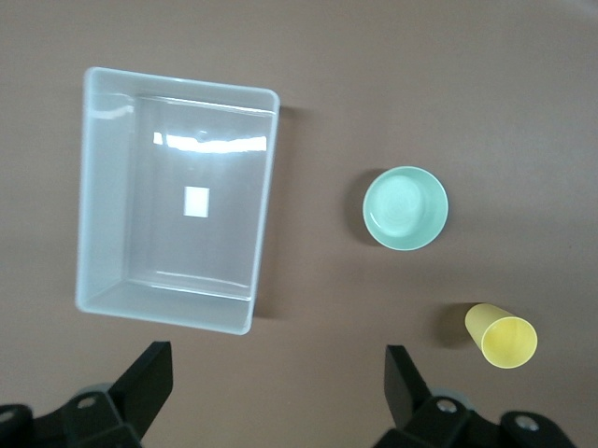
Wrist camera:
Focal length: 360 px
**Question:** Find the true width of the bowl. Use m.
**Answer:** Side to side, the width of the bowl is about 0.121 m.

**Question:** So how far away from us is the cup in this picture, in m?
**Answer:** The cup is at a depth of 0.543 m.

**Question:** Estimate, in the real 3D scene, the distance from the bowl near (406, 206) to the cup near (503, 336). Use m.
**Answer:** The direct distance between the bowl and the cup works out to 0.244 m.

